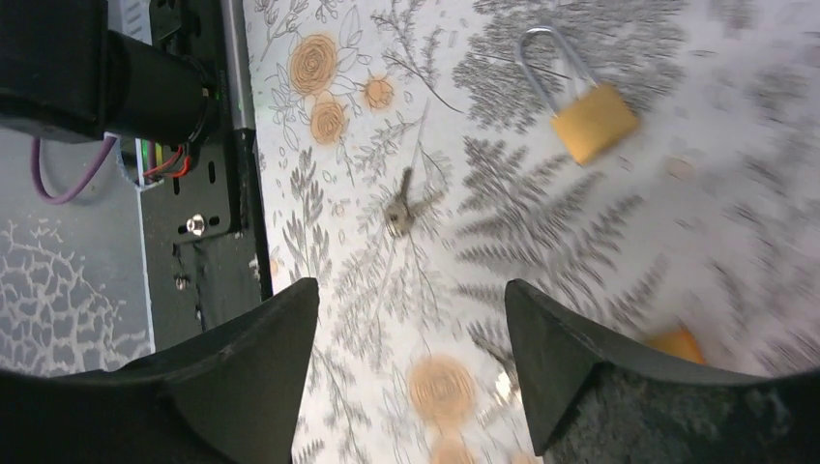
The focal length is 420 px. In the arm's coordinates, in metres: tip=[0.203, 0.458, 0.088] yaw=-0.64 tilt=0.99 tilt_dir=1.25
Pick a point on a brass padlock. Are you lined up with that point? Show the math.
Brass padlock: pixel (596, 121)
Spot straight below the gripper: (477, 277)
Gap right in the picture ≈ 0.060 m
Gap up in the picture ≈ 0.071 m
Picture right, in the arm's axes = (cos(yaw), sin(yaw)) = (cos(-0.64), sin(-0.64)) = (0.802, -0.597)
Picture up, in the arm's axes = (-sin(yaw), cos(yaw)) = (0.597, 0.802)
Move = gap right · picture right + gap up · picture up = 0.060 · (0.802, -0.597) + 0.071 · (0.597, 0.802) = (0.091, 0.021) m
New position = tip + move = (0.203, 0.458) + (0.091, 0.021) = (0.294, 0.479) m
Length of the move = √(0.091² + 0.021²) = 0.093 m
Lined up (within 0.02 m)? 0.093 ≥ 0.02, so no
